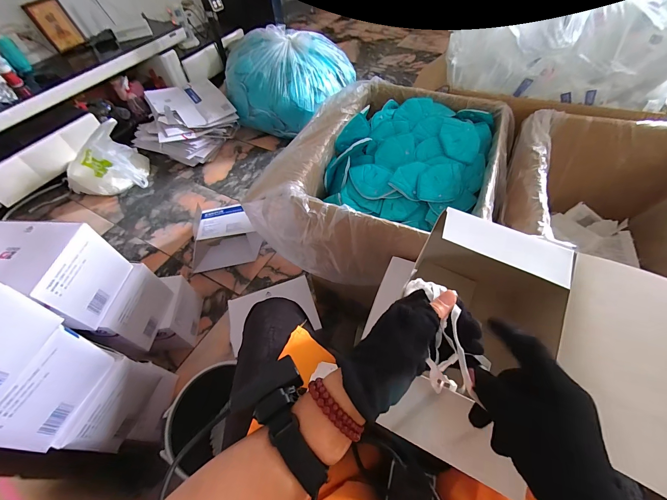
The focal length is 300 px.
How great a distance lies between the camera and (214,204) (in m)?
1.43

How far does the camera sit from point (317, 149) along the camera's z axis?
76.2 cm

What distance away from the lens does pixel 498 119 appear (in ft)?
2.63

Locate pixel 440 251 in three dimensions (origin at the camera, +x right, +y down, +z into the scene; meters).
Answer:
(0.209, 0.002, 0.582)

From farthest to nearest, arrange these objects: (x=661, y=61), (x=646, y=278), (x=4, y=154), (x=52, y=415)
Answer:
(x=4, y=154) > (x=661, y=61) > (x=52, y=415) > (x=646, y=278)

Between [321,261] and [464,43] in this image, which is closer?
[321,261]

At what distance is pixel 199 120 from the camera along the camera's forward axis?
156.0 cm

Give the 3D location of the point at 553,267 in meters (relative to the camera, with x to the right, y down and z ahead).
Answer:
(0.311, 0.024, 0.420)

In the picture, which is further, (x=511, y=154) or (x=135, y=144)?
(x=135, y=144)

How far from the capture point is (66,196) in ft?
4.94

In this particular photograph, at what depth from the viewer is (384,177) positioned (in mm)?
775

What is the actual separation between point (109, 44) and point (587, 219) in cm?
245.7

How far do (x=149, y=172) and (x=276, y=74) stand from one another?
84.1 centimetres

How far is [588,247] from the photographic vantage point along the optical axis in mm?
778

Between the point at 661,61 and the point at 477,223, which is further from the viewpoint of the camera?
the point at 661,61

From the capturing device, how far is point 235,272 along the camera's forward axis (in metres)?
1.20

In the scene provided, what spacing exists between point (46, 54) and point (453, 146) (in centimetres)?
218.8

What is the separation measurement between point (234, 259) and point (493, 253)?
3.274ft

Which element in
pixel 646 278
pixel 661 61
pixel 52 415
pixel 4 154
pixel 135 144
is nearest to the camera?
pixel 646 278

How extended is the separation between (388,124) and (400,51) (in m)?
1.73

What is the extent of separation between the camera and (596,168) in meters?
0.80

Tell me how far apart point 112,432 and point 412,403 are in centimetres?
71.5

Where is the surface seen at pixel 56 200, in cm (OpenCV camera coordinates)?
(-137.4, -24.7, 147.2)
